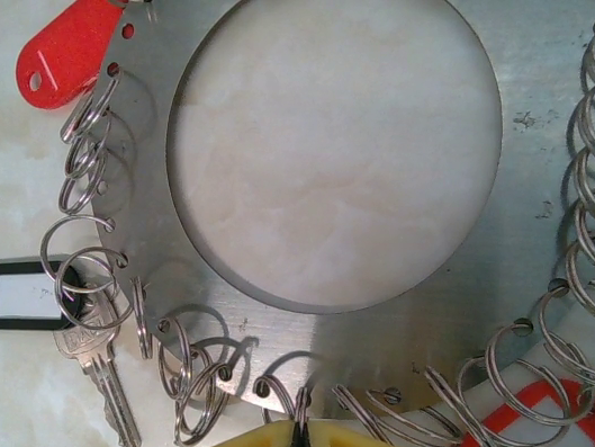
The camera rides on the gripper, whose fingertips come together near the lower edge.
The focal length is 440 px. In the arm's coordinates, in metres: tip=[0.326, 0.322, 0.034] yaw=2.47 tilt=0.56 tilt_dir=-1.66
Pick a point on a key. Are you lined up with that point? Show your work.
Key: pixel (104, 373)
Spot straight below the gripper: (328, 413)
Gap right in the image ~ -0.071 m
Gap up in the image ~ 0.005 m
Image right, in the arm's axes = (cos(yaw), sin(yaw)) = (cos(2.47), sin(2.47)) = (-0.783, 0.622)
Image up, in the arm's axes = (-sin(yaw), cos(yaw)) = (-0.622, -0.783)
Move = gap right * image right + gap up * image up = -0.071 * (-0.783, 0.622) + 0.005 * (-0.622, -0.783) = (0.052, -0.048) m
Target = tip + move = (0.326, 0.322) + (0.052, -0.048) = (0.378, 0.274) m
Length of the move = sqrt(0.052**2 + (-0.048)**2) = 0.071 m
Lined up (within 0.02 m)? 0.071 >= 0.02, so no
